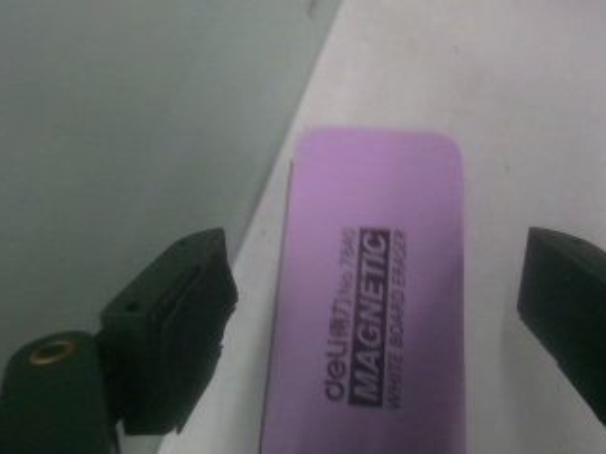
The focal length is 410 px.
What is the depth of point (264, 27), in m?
0.133
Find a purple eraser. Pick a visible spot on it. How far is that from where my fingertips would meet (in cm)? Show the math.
Where the fingertips would meet: at (370, 254), depth ≈ 11.4 cm
Purple eraser: at (364, 396), depth ≈ 10.2 cm
Ahead = object depth − fingertip depth = 10.2 − 11.4 = -1.2 cm
Right of the fingertips ≈ -0.2 cm
Down from the fingertips ≈ 3.5 cm
Distance = √(ahead² + right² + down²) = √((-1.2)² + (-0.2)² + 3.5²) = 3.7 cm
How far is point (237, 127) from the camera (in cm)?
13.1
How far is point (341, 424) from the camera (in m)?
0.100
